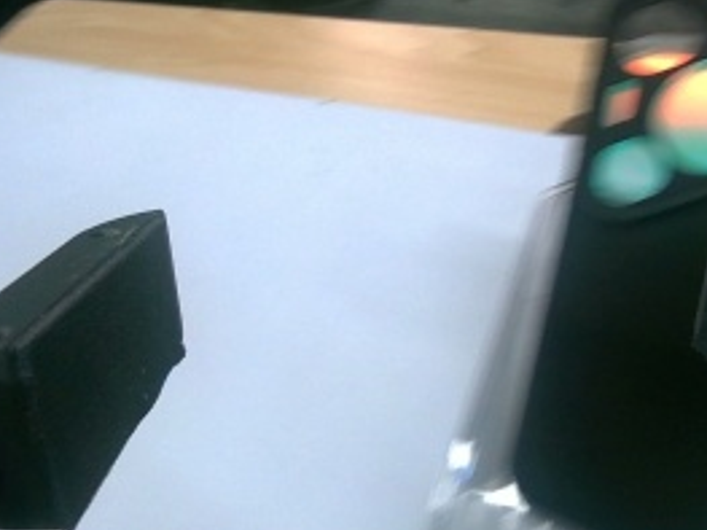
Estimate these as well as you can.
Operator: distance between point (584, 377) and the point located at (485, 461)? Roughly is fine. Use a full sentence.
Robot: In the real scene, point (584, 377) and the point located at (485, 461) are separated by 0.06 m, point to point.
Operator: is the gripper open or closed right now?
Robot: it looks open
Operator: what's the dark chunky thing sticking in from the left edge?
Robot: a black gripper finger
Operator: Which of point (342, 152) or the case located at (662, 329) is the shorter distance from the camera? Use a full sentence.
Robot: From the camera's viewpoint, the closer of point (342, 152) and the case located at (662, 329) is the case located at (662, 329).
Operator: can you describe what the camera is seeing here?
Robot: a pale white surface fills most of the view, with a strip of light wood behind it. on the right there's a flat black object with orange and teal shapes near its top, with some shiny clear plastic beside it. a dark gripper finger pokes in from the left, and the picture is a bit blurry.
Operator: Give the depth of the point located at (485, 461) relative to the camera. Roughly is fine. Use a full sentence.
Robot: The point located at (485, 461) lies at roughly 0.21 m from the camera.
